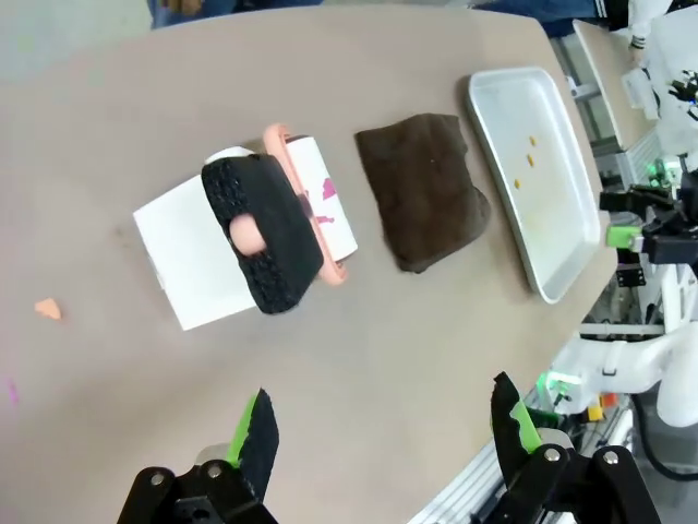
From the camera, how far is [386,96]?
16.96 inches

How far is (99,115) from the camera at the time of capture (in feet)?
0.874

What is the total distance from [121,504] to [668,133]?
3.337m

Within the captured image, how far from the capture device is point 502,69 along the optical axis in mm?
531

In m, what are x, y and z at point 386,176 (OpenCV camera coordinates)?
(0.040, -0.097, 0.409)

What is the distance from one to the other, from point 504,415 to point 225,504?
81 mm

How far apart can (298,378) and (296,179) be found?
0.585 ft

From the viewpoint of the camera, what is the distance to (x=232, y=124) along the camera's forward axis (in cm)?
33.1

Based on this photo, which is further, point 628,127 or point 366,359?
point 628,127

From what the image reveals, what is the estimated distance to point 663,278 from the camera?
4.563 feet

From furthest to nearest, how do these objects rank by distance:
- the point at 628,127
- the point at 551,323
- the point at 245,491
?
the point at 628,127, the point at 551,323, the point at 245,491

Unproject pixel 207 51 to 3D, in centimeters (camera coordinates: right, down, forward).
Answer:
(-13.3, -20.4, 31.9)

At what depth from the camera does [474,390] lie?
0.483 m

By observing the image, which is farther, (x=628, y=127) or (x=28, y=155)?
(x=628, y=127)

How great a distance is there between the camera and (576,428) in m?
0.853

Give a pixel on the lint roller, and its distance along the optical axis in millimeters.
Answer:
[317, 191], 309 millimeters

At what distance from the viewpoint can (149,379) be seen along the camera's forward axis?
28.2 cm

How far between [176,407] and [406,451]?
259 mm
